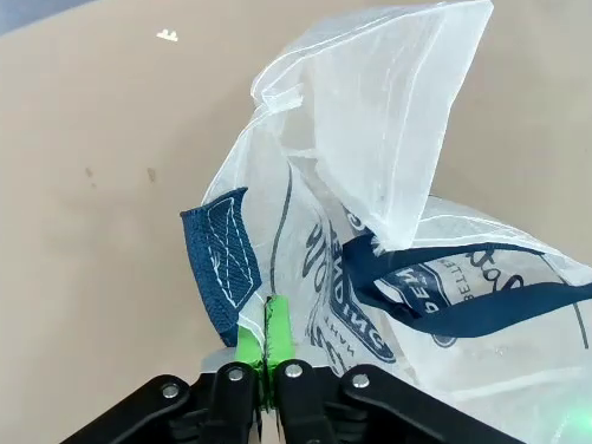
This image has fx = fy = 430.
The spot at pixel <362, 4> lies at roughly 40.8 cm from the camera.
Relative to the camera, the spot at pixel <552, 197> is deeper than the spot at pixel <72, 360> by 10.7 cm.
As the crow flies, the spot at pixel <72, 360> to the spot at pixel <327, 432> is 35.2 cm.
